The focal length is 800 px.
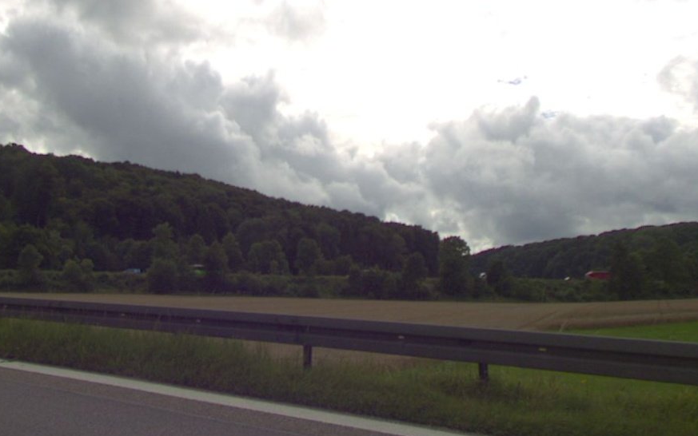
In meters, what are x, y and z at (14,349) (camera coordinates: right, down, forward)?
(-4.39, 1.68, 10.00)

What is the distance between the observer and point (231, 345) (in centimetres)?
881

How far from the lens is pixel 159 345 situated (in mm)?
8965

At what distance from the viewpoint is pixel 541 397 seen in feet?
123

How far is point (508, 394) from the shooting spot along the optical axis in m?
37.7

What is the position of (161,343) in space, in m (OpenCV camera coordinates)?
(-2.19, 1.41, 9.01)

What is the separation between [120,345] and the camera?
919 cm

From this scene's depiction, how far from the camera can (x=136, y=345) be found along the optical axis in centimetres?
916

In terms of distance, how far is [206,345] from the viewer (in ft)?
28.0

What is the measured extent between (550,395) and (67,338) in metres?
32.9

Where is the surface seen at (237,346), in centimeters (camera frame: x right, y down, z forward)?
(-125, 139, 868)

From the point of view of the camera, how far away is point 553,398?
1483 inches

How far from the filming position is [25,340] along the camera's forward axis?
32.6 ft
